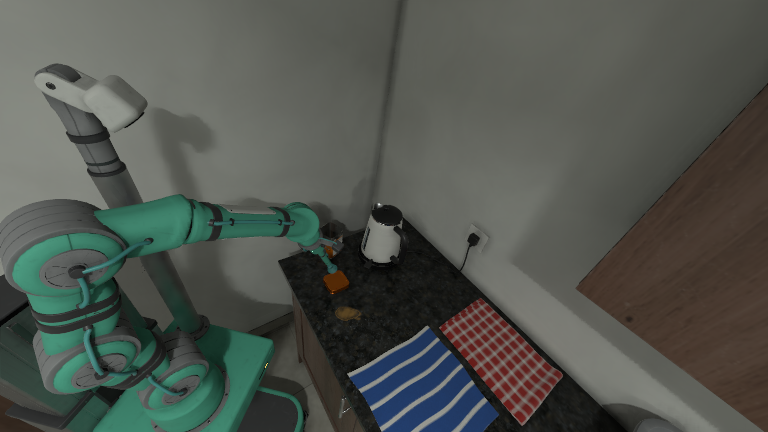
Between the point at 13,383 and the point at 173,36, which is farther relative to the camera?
the point at 173,36

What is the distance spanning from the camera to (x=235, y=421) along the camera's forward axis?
713 millimetres

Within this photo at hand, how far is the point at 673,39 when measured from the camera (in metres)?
0.527

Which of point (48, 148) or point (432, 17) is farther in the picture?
point (432, 17)

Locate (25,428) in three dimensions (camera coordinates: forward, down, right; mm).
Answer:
(1179, 898, -1515)

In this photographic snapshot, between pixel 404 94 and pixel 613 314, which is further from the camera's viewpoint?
pixel 404 94

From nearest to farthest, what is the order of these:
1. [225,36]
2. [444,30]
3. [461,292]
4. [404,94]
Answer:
[225,36], [444,30], [461,292], [404,94]

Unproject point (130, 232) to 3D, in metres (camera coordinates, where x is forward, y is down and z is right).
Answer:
(0.389, 0.023, -0.353)

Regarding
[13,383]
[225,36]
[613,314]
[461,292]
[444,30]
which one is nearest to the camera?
[613,314]

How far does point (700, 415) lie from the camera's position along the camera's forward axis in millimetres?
648

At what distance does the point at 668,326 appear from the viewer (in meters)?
0.384

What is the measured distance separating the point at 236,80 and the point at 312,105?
10.58 inches

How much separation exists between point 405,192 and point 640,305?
99.2 centimetres

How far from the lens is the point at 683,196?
0.338 metres

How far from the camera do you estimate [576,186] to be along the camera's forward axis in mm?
728

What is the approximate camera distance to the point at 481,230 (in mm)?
1016

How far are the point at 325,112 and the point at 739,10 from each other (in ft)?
3.452

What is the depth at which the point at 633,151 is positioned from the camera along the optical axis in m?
0.618

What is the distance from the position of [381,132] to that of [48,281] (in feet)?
3.891

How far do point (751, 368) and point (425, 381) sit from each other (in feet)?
2.112

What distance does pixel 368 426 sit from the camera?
0.704 meters

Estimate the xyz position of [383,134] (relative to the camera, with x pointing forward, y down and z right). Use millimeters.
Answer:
(1344, -393, -2)

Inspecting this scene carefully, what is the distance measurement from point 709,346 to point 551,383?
0.599m
